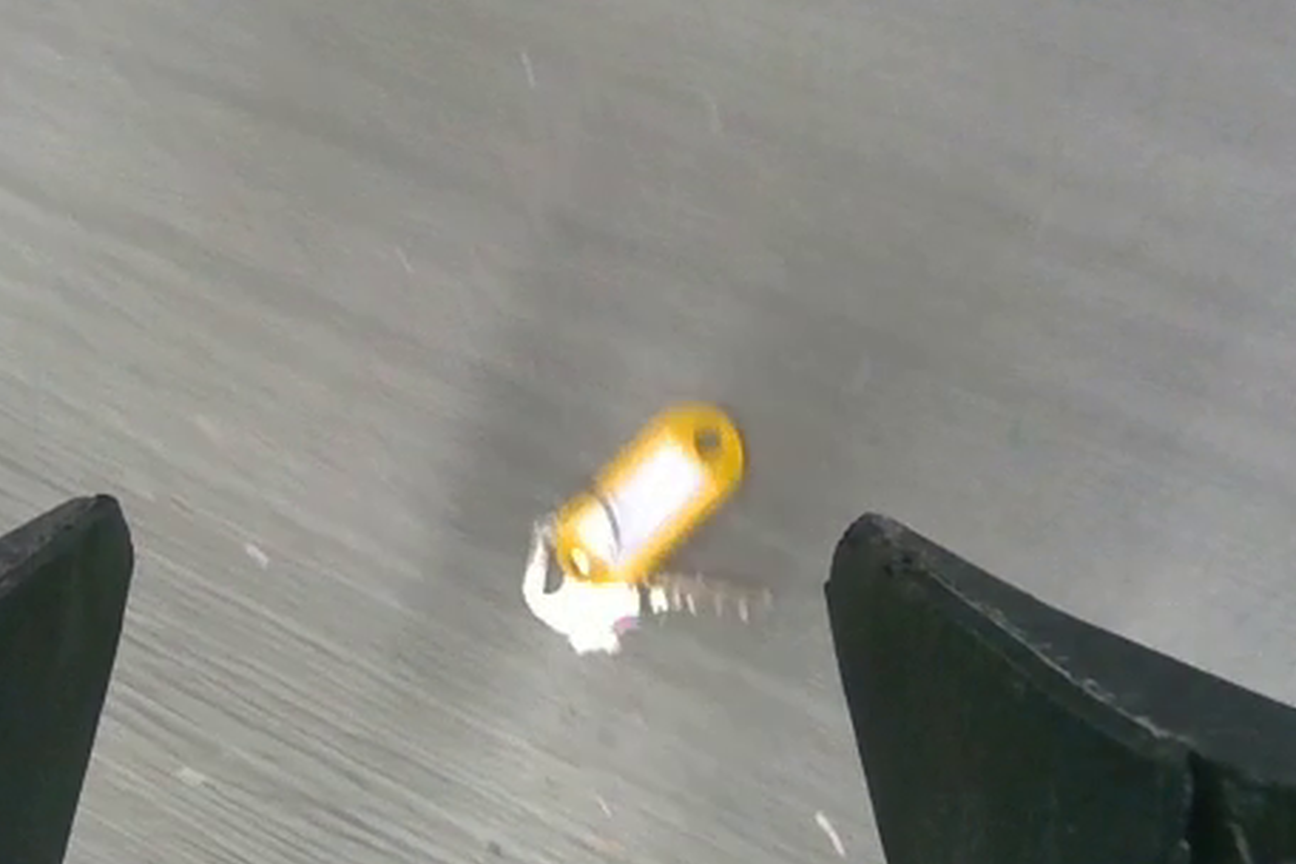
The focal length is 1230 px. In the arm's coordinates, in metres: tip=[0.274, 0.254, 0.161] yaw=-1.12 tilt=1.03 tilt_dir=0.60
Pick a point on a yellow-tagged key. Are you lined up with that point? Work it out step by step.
Yellow-tagged key: pixel (666, 484)
Going straight down, the gripper lands at: (619, 549)
Gap right in the picture ≈ 0.011 m
Gap up in the picture ≈ 0.014 m
Picture right, in the arm's axes = (cos(yaw), sin(yaw)) = (cos(-1.12), sin(-1.12)) = (0.436, -0.900)
Picture up, in the arm's axes = (-sin(yaw), cos(yaw)) = (0.900, 0.436)
Move = gap right * picture right + gap up * picture up = 0.011 * (0.436, -0.900) + 0.014 * (0.900, 0.436) = (0.017, -0.004) m
New position = tip + move = (0.274, 0.254) + (0.017, -0.004) = (0.291, 0.250) m
Length of the move = sqrt(0.017^2 + (-0.004)^2) = 0.017 m
Lined up (within 0.02 m)? 0.017 < 0.02, so yes
